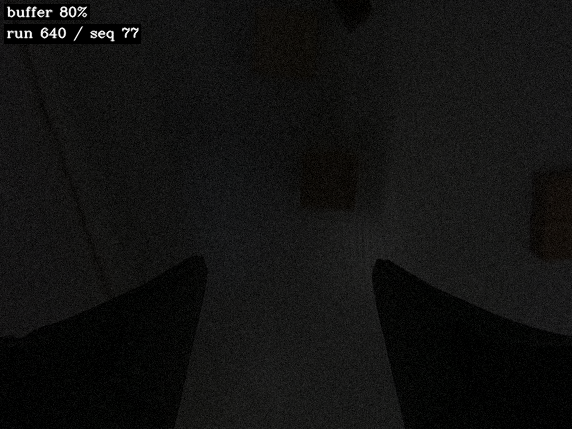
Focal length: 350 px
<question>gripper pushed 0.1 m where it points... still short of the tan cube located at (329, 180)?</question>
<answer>no</answer>
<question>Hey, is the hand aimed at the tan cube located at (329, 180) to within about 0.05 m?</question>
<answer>yes</answer>
